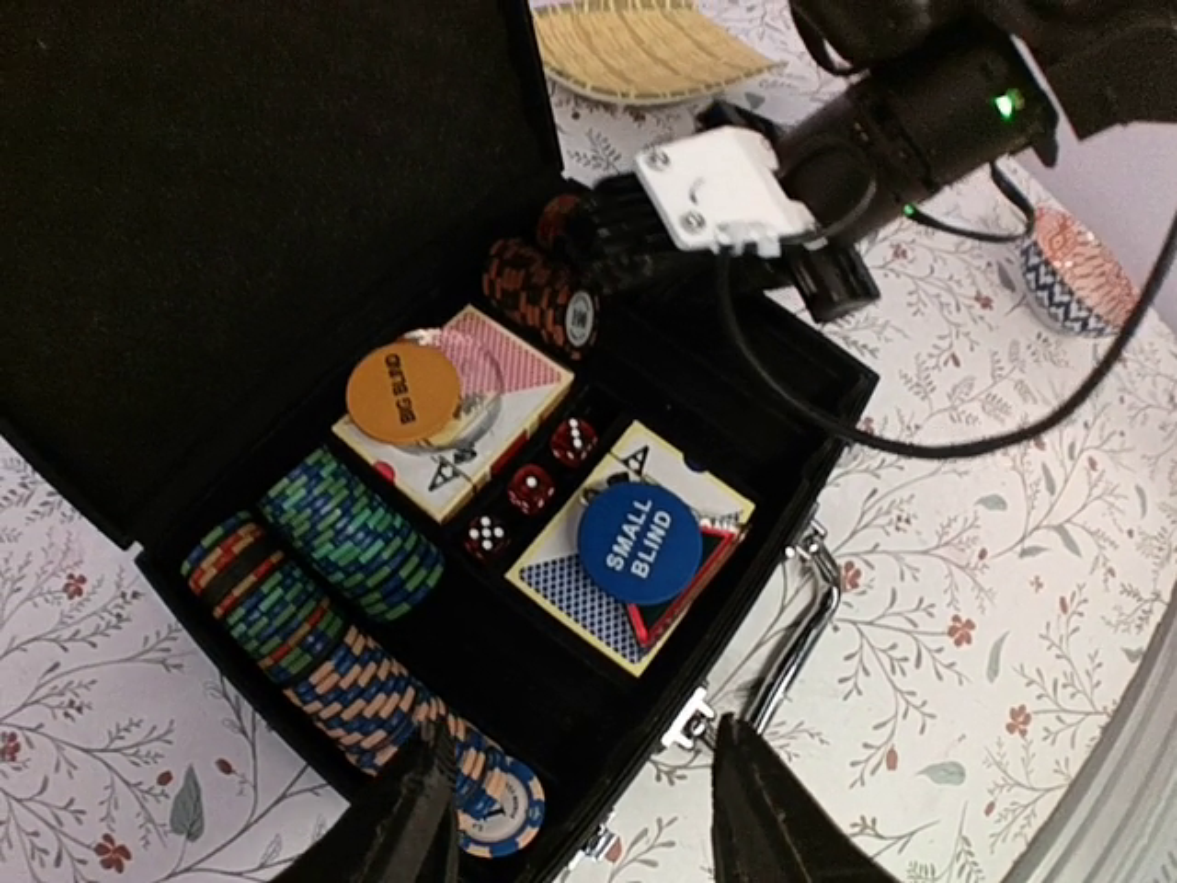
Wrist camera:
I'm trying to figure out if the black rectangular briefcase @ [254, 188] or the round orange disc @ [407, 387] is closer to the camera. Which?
The black rectangular briefcase.
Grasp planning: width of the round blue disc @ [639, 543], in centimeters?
4.8cm.
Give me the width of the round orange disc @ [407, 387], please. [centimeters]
4.8cm.
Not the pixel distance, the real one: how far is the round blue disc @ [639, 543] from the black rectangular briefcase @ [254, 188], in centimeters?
20.3cm.
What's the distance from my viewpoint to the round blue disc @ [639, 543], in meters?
0.234m.
